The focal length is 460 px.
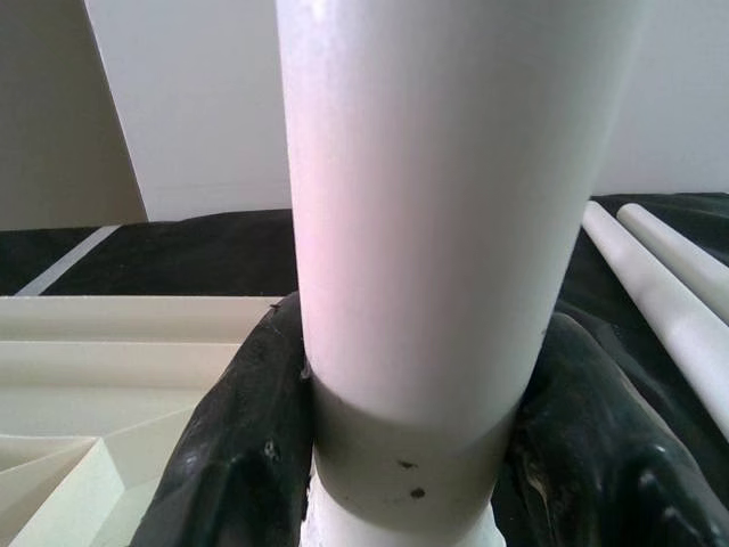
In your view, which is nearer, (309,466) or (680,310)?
(309,466)

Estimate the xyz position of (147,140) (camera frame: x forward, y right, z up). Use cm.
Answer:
(56.0, -26.6, 15.2)

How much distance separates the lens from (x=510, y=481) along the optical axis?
0.074 meters

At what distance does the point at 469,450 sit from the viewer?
0.211 ft

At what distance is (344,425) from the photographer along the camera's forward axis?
2.58 inches

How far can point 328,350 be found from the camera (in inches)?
2.42

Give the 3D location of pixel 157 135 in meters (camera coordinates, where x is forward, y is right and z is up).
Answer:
(0.556, -0.252, 0.158)

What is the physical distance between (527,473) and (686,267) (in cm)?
44.3

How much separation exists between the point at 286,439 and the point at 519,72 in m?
0.052

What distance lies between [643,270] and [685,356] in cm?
12.6

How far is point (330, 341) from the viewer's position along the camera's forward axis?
60mm

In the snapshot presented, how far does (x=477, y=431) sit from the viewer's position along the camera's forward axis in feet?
0.205

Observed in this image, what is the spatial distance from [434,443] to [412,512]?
0.055ft

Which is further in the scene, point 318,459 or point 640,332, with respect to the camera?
point 640,332

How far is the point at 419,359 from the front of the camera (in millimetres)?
56

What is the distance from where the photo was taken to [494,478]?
74mm

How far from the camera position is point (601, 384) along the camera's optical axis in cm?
6.1

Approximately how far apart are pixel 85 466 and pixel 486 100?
24.6 cm

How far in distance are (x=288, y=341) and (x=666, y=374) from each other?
32.4 cm

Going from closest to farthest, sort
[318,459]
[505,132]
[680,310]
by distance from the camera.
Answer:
[505,132] → [318,459] → [680,310]

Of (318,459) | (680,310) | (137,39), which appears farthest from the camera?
(137,39)

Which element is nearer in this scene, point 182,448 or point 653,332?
point 182,448

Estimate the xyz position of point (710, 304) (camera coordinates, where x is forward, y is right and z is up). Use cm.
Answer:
(36.5, 27.6, -3.2)
